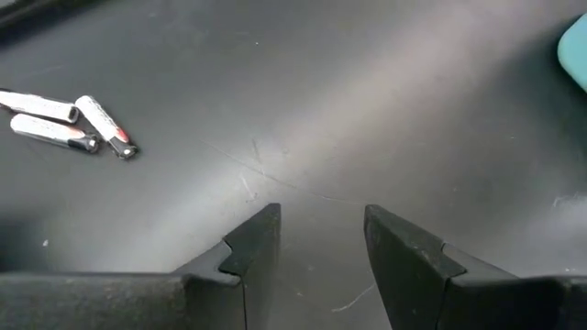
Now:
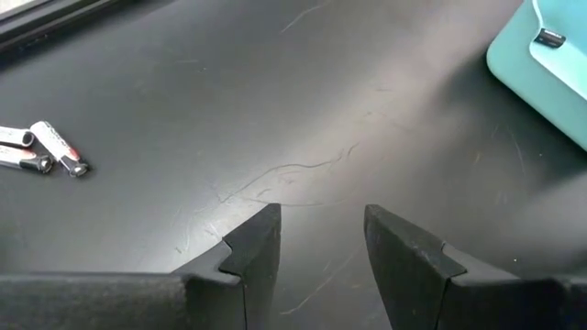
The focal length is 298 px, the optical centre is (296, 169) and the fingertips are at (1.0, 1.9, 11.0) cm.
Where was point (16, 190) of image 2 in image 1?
[64, 169]
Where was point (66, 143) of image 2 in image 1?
[114, 122]
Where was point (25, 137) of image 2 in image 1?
[70, 112]
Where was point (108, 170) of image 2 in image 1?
[154, 150]
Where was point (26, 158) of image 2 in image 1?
[74, 137]
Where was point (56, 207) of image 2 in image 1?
[104, 190]
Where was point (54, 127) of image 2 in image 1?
[100, 103]
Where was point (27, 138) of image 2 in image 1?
[72, 114]
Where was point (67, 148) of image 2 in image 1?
[115, 128]
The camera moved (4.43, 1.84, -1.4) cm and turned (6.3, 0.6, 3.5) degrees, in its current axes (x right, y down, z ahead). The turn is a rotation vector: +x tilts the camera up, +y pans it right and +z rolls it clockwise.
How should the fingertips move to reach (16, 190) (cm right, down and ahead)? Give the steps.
Same point in image 1: (64, 169)
Lens distortion: small
With the camera's turn undone = (64, 169) rotated by (-6.3, -0.6, -3.5) degrees = (58, 217)
Parallax in x = 58 - 16 = 42 px
Pixels from centre = 58 - 296 = -238 px
Depth = (focal length * move right - pixels from centre * move ahead) / parallax = (298 * 4.43 - (-238) * (-1.4)) / 42 = (1320.14 - 333.2) / 42 = 986.94 / 42 = 23.5 cm
Right of the camera ~ -22.4 cm
Down from the camera ~ 1.7 cm
Offset = (right, down, depth) - fingertips = (-22.4, 1.7, 23.5) - (1.0, 1.9, 11.0) = (-23.4, -0.2, 12.5) cm
Between the fingers? no
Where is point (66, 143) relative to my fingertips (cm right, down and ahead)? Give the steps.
Same point in image 1: (114, 122)
Lens distortion: small
With the camera's turn undone = (114, 122) rotated by (-6.3, -0.6, -3.5) degrees = (110, 166)
Parallax in x = 110 - 66 = 44 px
Pixels from centre = 110 - 296 = -186 px
Depth = (focal length * move right - pixels from centre * move ahead) / parallax = (298 * 4.43 - (-186) * (-1.4)) / 44 = (1320.14 - 260.4) / 44 = 1059.74 / 44 = 24.1 cm
Right of the camera ~ -18.9 cm
Down from the camera ~ -2.1 cm
Offset = (right, down, depth) - fingertips = (-18.9, -2.1, 24.1) - (1.0, 1.9, 11.0) = (-19.9, -4.0, 13.1) cm
Between the fingers? no
